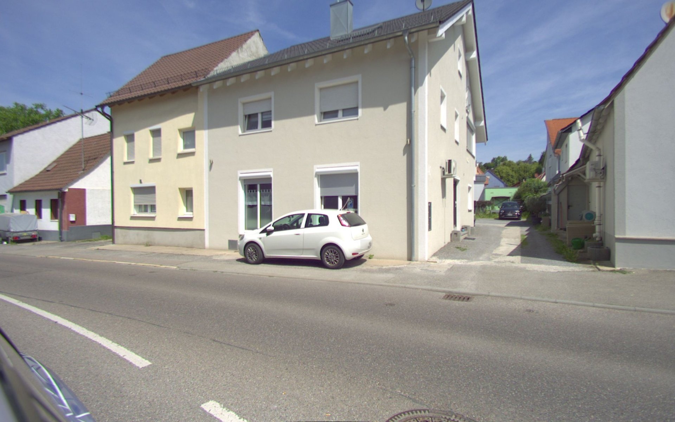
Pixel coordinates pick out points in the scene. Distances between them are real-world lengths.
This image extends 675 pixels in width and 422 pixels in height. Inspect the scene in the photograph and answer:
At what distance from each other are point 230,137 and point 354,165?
5172mm

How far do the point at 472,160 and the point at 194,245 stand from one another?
14.6 m

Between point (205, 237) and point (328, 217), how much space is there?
5.96 m

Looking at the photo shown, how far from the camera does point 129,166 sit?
15.8 m

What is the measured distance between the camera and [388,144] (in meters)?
10.0

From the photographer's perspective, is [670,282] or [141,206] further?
[141,206]

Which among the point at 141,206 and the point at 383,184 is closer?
the point at 383,184

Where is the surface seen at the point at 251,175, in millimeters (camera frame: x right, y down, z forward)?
(-2856, -1172, 12386)

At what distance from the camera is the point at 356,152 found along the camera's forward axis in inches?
413

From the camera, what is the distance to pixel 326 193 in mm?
11142

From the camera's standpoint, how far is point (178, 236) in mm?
14425

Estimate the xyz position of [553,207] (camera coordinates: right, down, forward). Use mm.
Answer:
(11173, -112, 17755)

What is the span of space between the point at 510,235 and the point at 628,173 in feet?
26.3

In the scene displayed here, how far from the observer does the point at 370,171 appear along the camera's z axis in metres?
10.3

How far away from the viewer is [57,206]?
19.6m

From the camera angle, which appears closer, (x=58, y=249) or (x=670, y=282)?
(x=670, y=282)

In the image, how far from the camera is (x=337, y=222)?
8.86 meters

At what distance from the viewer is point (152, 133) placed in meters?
15.3

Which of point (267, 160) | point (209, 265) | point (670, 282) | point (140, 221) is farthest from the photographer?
point (140, 221)

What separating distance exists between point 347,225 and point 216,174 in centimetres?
674

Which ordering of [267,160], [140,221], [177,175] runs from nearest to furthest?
[267,160]
[177,175]
[140,221]

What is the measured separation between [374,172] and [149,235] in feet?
35.4

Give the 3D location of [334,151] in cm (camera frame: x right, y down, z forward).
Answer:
(8, -176, 1086)
